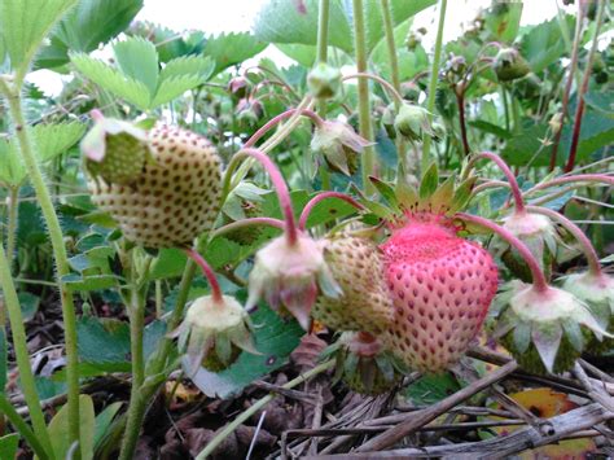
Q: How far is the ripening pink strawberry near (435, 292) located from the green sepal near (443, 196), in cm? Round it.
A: 3 cm
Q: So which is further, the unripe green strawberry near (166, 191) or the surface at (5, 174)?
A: the surface at (5, 174)
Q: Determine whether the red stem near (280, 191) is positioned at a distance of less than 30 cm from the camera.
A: yep
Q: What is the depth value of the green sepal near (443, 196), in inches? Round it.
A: 11 in
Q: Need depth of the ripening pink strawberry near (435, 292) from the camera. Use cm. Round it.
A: 26 cm
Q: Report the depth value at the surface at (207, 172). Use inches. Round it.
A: 10 in
